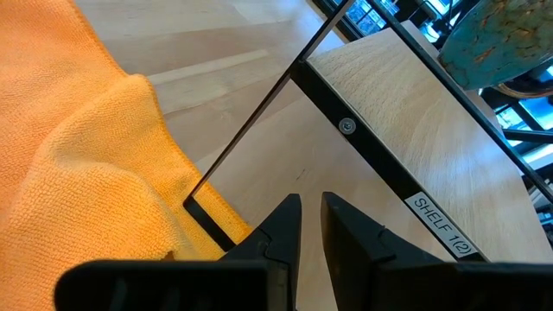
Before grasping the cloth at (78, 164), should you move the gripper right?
no
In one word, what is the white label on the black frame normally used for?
Identification
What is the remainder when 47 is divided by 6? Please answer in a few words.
The remainder is five
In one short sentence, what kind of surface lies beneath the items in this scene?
The items are on a light, wood-look surface.
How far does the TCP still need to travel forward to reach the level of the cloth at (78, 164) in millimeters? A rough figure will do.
60 millimetres
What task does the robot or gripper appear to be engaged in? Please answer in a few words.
Possibly handling a cloth near a shelf
